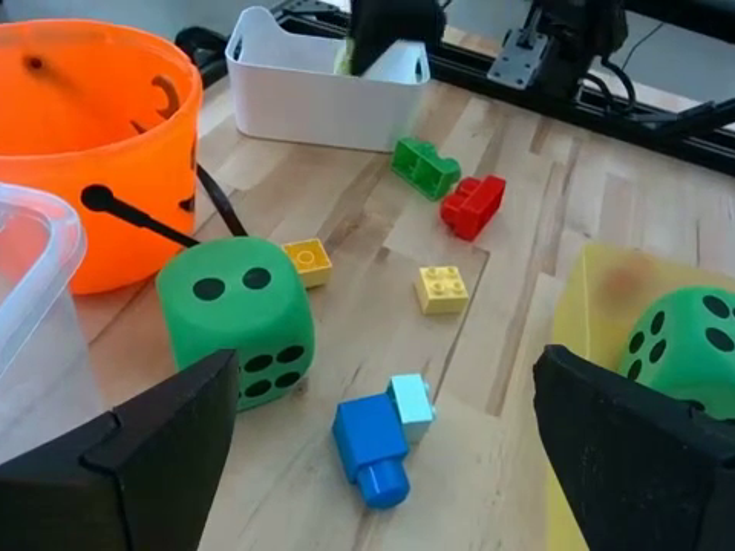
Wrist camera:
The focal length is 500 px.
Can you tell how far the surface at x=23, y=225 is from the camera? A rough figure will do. 21 centimeters.
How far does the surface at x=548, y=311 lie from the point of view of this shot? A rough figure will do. 41 centimeters.
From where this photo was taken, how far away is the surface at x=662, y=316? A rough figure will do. 34 centimeters.
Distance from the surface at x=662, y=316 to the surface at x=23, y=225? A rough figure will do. 38 centimeters.
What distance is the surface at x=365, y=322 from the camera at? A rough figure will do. 37 centimeters.
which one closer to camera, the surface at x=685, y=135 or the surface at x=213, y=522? The surface at x=213, y=522.
